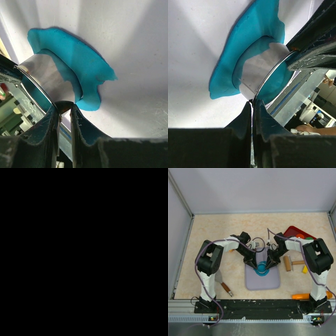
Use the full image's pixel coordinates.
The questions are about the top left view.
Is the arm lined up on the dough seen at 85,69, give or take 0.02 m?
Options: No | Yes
No
